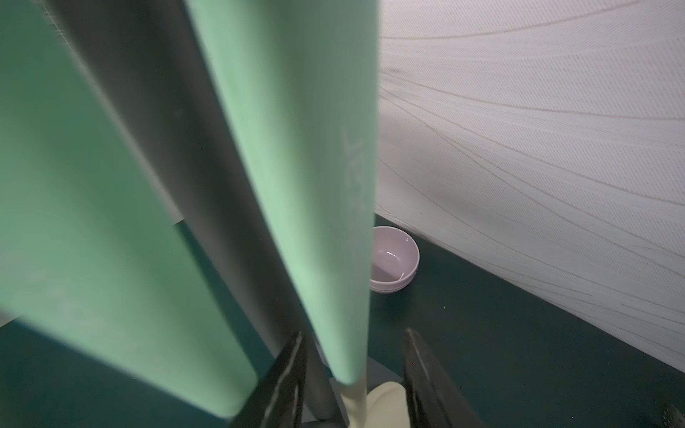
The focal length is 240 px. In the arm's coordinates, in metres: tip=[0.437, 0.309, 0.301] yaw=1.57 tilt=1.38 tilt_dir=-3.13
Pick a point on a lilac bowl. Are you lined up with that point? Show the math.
Lilac bowl: at (396, 248)
Where the gripper would land, going straight down: below the image
Offset right in the image ≈ 0.075 m
Offset up in the image ≈ 0.276 m
Image right, in the arm's axes = (cos(yaw), sin(yaw)) = (cos(1.57), sin(1.57)) = (0.001, 1.000)
Image up, in the arm's axes = (-sin(yaw), cos(yaw)) = (-1.000, 0.001)
Move = offset right × image right + offset up × image up = 0.075 × (0.001, 1.000) + 0.276 × (-1.000, 0.001) = (-0.276, 0.075) m
Goal = tip + move = (0.437, 0.309) + (-0.276, 0.075) = (0.161, 0.384) m
Length of the move = √((-0.276)² + 0.075²) = 0.286 m
Lined up (within 0.02 m)? 0.286 ≥ 0.02, so no
